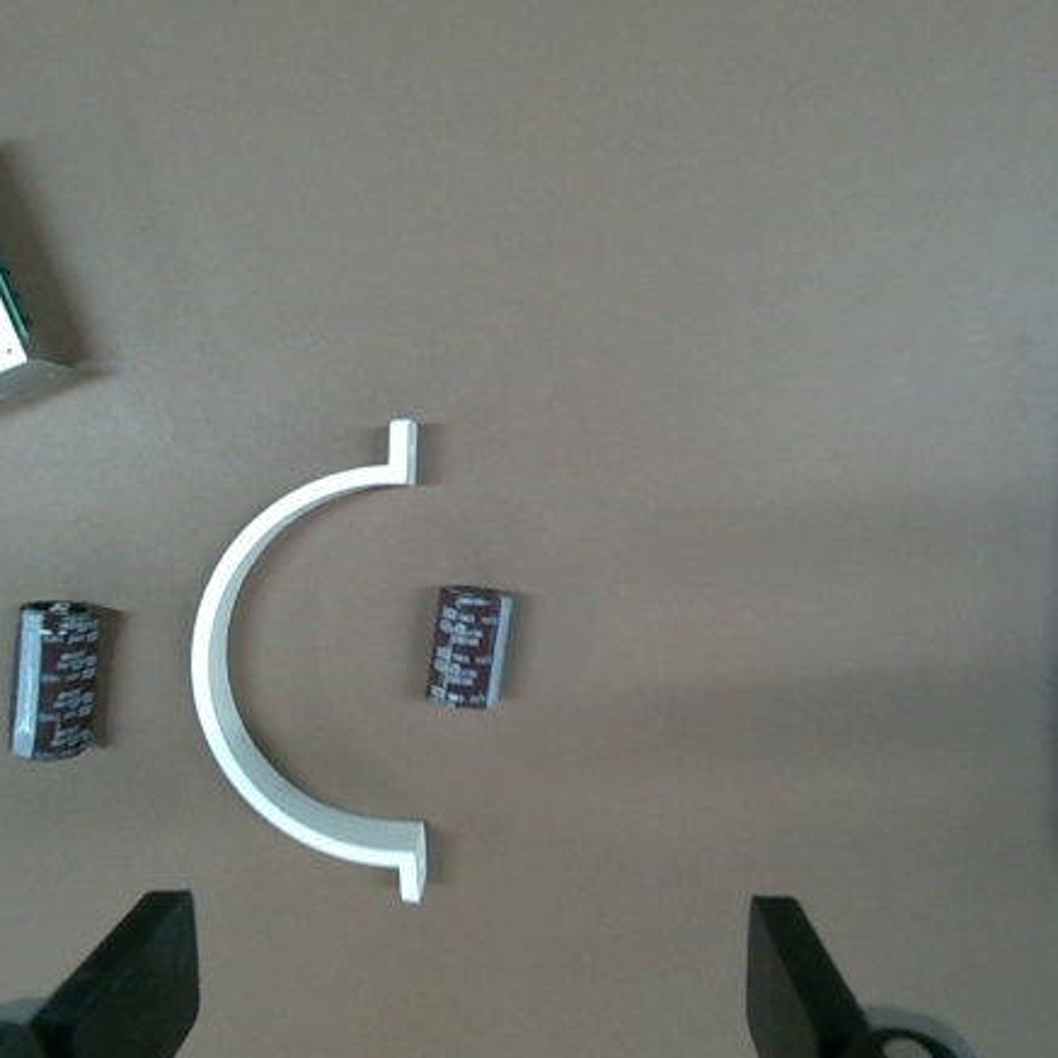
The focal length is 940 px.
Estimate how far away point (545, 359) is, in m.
0.39
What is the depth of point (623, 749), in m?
0.41
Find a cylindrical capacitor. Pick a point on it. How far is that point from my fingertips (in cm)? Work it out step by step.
Where the fingertips would meet: at (471, 946), depth ≈ 16.4 cm
Cylindrical capacitor: at (56, 630), depth ≈ 37.3 cm
Forward = object depth - fingertip depth = 37.3 - 16.4 = 20.9 cm
Right of the fingertips ≈ -17.9 cm
Down from the fingertips ≈ -4.7 cm
Straight-line distance = √(forward² + right² + down²) = √(20.9² + (-17.9)² + (-4.7)²) = 27.9 cm
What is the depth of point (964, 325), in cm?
38.7
